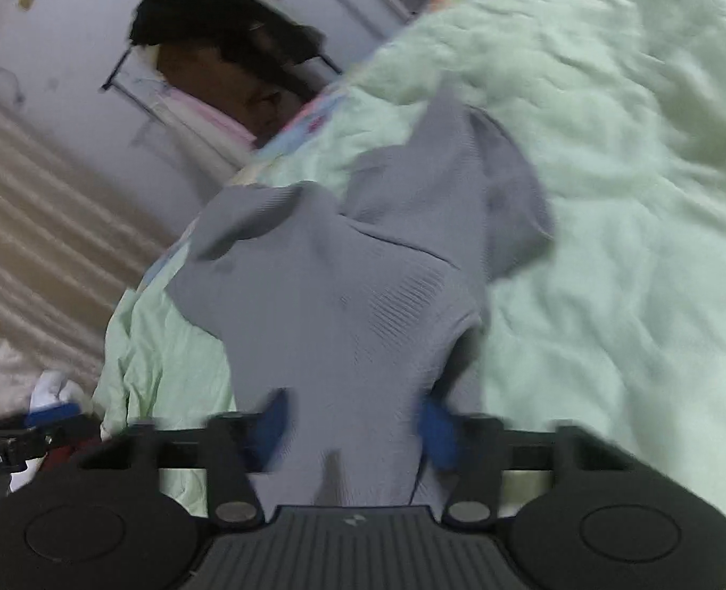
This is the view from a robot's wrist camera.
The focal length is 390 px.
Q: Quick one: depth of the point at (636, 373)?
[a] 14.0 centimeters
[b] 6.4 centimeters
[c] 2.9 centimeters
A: a
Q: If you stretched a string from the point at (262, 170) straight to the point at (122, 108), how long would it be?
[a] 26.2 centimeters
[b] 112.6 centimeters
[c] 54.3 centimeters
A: b
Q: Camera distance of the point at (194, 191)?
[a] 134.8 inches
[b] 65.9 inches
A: b
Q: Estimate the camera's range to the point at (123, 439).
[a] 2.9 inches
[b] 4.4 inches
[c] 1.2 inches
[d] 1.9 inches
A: a
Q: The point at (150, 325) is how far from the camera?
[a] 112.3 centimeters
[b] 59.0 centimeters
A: b
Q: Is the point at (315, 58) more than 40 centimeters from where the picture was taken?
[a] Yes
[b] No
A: a
